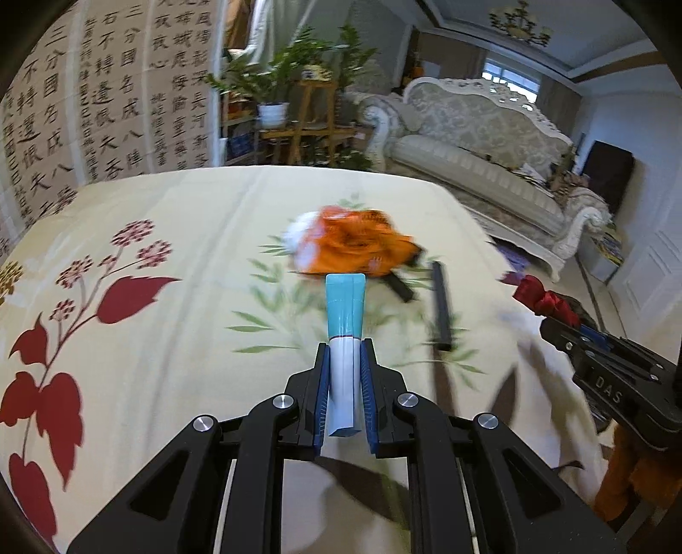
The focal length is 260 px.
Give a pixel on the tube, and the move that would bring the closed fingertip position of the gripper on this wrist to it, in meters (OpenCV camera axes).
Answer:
[344, 332], offset (0.000, -0.013, -0.007)

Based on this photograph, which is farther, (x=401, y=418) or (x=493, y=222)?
(x=493, y=222)

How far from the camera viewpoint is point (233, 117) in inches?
43.97

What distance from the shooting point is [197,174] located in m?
0.339

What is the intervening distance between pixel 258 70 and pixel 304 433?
1503 mm

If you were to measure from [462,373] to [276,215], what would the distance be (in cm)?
23.9

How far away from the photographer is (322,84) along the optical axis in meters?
1.021

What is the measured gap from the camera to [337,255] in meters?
0.196

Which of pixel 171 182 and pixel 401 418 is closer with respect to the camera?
pixel 401 418

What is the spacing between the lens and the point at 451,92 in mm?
1622

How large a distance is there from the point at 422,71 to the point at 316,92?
14.148 ft

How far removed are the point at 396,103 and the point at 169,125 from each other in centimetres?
147.3

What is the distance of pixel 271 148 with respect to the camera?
4.756ft

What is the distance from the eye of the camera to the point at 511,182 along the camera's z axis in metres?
1.299

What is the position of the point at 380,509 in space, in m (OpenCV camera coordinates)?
(0.019, 0.116, 0.099)

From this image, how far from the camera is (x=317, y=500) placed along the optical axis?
0.099 meters

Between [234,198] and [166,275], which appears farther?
[234,198]

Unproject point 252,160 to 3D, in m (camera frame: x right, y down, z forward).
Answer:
(-0.578, -0.797, 1.438)
